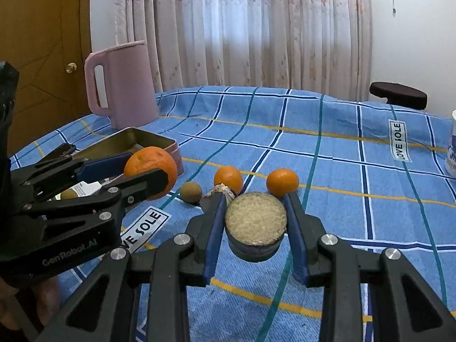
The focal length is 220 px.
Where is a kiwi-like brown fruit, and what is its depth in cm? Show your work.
Pixel: (191, 191)
Endpoints: (187, 203), (194, 181)
Size in pixels = sqrt((194 - 187)**2 + (203 - 181)**2) = 23 px
Real size ~ 2.7 cm
Depth = focal length * real size / size in pixels = 220 * 2.7 / 23 = 25.8 cm
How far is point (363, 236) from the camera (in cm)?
18.1
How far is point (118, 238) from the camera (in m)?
0.09
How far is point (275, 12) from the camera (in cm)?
129.7
